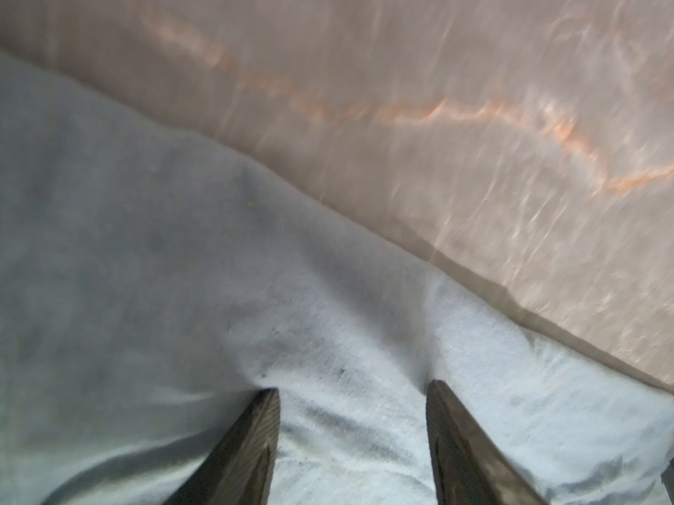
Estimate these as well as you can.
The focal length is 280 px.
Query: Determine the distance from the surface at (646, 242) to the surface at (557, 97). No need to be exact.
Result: 4 in
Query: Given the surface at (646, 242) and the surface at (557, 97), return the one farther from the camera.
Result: the surface at (646, 242)
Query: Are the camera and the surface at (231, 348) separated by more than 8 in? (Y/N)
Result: N
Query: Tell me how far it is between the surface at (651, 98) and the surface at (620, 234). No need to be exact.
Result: 2 in
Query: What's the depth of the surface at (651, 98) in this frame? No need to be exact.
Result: 4 in
